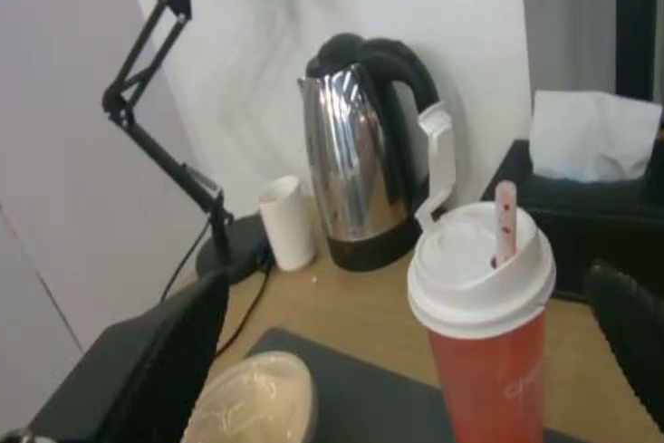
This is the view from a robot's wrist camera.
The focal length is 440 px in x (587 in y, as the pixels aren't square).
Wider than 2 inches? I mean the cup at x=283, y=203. yes
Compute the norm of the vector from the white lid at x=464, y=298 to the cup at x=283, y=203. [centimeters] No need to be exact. 45 centimeters
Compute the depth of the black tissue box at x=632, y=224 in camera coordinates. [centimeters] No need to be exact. 42 centimeters
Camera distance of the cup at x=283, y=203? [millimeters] 652 millimeters
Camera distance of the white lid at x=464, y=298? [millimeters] 246 millimeters
